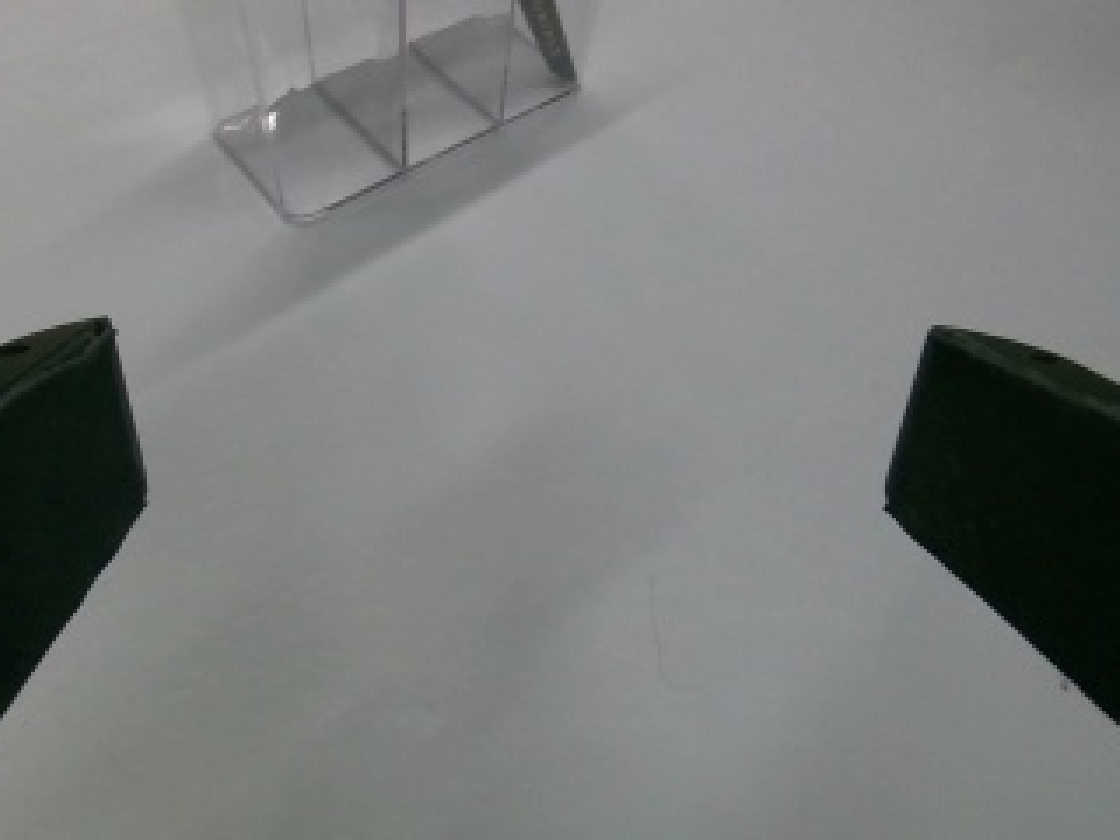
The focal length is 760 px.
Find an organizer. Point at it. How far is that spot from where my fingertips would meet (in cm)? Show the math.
Where the fingertips would meet: pixel (506, 387), depth ≈ 10.8 cm
Organizer: pixel (386, 78), depth ≈ 22.0 cm
Ahead = object depth − fingertip depth = 22.0 − 10.8 = 11.2 cm
Right of the fingertips ≈ -3.0 cm
Down from the fingertips ≈ -9.5 cm
Straight-line distance = √(ahead² + right² + down²) = √(11.2² + (-3.0)² + (-9.5)²) = 15.0 cm
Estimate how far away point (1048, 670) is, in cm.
18.3
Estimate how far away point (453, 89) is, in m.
0.24
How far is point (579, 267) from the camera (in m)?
0.24
